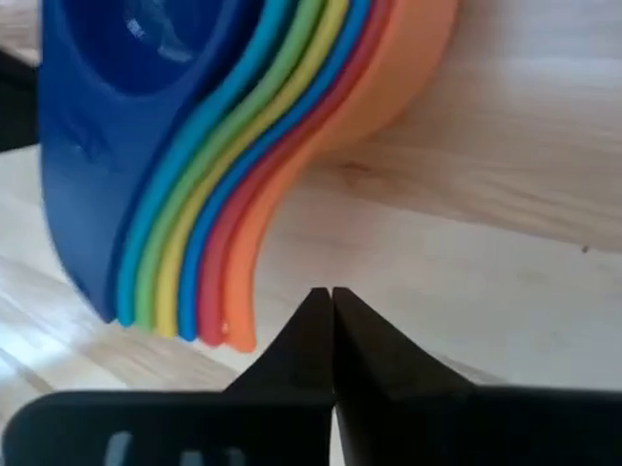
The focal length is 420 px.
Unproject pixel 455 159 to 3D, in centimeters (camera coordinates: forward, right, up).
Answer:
(11.8, 4.0, 2.0)

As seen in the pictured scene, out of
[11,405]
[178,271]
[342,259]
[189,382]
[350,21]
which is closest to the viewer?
[350,21]

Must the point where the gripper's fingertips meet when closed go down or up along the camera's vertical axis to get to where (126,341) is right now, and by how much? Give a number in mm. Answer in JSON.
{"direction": "down", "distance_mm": 40}

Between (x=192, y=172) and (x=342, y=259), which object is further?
(x=342, y=259)

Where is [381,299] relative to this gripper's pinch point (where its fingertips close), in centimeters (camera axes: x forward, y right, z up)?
(3.0, 1.9, -0.2)

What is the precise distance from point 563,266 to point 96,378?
0.833 ft

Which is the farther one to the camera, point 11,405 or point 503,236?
point 11,405

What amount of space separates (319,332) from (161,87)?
0.180 feet

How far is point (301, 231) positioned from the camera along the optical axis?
15.0 centimetres

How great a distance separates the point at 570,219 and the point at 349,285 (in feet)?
0.219

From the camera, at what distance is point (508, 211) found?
0.115m

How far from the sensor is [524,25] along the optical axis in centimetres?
10.4

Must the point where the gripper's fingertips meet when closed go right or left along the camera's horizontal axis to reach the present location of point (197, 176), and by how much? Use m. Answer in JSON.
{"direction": "left", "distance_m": 0.027}

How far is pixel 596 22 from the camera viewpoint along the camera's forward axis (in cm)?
9.7

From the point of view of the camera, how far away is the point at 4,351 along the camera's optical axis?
0.316 meters

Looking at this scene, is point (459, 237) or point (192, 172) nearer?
point (192, 172)

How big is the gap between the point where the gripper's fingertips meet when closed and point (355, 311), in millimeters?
20

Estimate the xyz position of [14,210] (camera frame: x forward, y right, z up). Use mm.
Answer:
(256, -189, 15)

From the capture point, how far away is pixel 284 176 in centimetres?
8.6

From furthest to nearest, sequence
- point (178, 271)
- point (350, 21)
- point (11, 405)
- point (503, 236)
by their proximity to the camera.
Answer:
1. point (11, 405)
2. point (503, 236)
3. point (178, 271)
4. point (350, 21)

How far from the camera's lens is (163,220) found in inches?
3.44

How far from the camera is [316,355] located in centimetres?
7.0

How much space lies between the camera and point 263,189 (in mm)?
86

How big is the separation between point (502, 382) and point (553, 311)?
27 millimetres

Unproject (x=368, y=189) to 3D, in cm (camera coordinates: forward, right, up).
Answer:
(13.3, 1.8, 1.4)

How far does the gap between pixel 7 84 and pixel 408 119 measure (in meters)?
0.114
